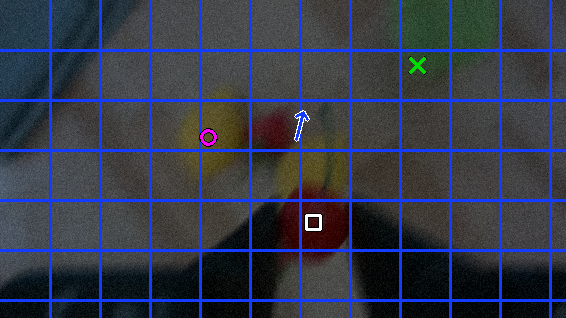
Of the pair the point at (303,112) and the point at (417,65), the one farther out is the point at (303,112).
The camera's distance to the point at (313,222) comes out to 9cm.
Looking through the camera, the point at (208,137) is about 18cm away.
